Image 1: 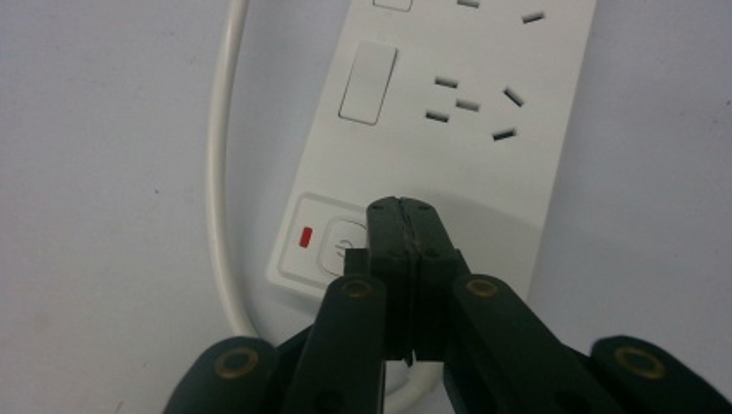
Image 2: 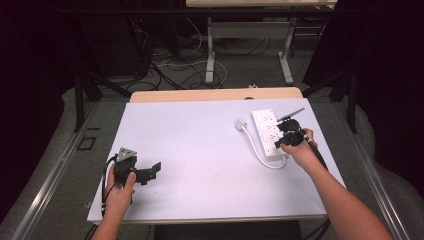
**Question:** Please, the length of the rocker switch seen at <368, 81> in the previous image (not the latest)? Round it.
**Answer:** About 3 centimeters, I think.

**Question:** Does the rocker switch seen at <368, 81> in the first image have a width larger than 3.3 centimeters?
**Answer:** No.

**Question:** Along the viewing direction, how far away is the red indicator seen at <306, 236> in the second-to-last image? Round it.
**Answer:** Around 12 centimeters.

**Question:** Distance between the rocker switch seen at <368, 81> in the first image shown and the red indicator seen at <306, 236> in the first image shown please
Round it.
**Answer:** Just about 6 centimeters.

